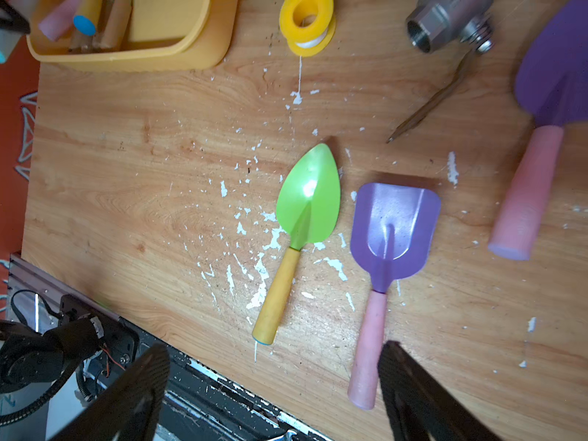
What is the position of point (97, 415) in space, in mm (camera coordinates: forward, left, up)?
(60, 50, -46)

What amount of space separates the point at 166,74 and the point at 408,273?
0.408 meters

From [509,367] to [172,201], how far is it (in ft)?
1.369

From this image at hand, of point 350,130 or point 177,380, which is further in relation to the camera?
point 177,380

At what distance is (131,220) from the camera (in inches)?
15.08

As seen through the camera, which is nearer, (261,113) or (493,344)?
(493,344)

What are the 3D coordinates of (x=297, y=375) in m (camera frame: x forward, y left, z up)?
(0.300, -0.003, -0.172)

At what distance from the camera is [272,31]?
299 millimetres

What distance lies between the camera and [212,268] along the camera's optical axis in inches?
13.17

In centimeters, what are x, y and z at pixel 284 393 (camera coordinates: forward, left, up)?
(30.6, 1.4, -19.6)

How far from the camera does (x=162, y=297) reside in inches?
14.35

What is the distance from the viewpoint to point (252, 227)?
1.029ft

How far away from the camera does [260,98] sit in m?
0.306

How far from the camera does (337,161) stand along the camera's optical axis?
280mm

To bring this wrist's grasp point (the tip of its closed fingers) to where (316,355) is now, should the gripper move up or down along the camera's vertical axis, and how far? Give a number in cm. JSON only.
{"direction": "down", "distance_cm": 9.7}

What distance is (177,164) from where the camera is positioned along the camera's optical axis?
13.78 inches

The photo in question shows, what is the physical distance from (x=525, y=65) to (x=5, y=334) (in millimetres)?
617

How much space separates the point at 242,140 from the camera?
0.315m

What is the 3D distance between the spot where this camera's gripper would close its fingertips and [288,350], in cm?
22.9

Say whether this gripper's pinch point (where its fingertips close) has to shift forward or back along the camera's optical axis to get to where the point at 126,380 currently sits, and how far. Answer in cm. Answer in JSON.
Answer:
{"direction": "back", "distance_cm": 2.5}

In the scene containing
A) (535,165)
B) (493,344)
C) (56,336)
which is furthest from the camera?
(56,336)

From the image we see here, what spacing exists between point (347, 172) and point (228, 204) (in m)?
0.156

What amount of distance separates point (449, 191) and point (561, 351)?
0.489ft

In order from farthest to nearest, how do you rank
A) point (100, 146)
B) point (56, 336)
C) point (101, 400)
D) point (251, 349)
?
point (100, 146), point (56, 336), point (251, 349), point (101, 400)

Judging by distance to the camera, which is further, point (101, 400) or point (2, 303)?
point (2, 303)

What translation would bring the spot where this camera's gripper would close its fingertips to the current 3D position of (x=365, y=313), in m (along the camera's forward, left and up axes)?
(0.164, -0.078, -0.039)

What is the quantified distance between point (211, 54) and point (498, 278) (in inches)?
14.55
